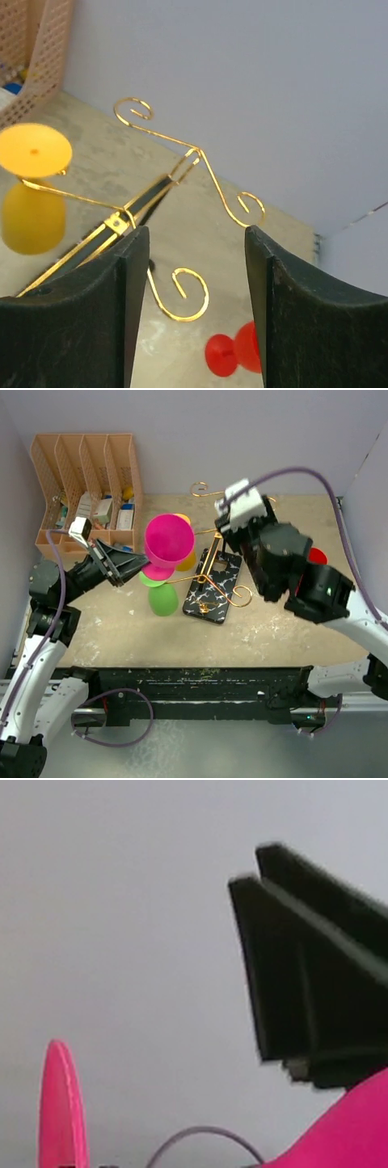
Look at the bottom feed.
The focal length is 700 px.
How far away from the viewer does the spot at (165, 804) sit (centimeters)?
80.7 centimeters.
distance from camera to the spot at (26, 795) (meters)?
0.803 meters.
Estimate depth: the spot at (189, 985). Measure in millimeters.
830 millimeters.
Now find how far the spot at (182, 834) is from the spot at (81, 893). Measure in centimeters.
13.1 centimeters.
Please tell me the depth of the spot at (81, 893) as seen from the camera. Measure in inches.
32.0 inches.
